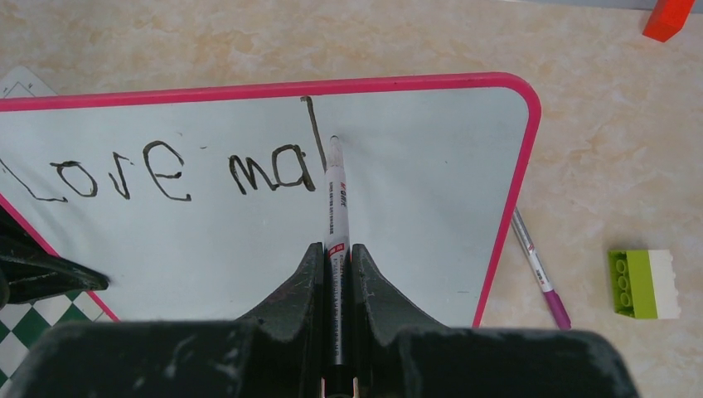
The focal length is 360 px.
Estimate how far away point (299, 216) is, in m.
0.247
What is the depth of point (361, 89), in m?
0.183
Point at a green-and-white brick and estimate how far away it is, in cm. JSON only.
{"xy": [645, 293], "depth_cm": 33.3}
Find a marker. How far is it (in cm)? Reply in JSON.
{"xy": [552, 298], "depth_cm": 36.1}
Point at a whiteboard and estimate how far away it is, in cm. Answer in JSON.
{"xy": [123, 190], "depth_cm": 23.8}
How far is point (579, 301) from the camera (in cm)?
36.6
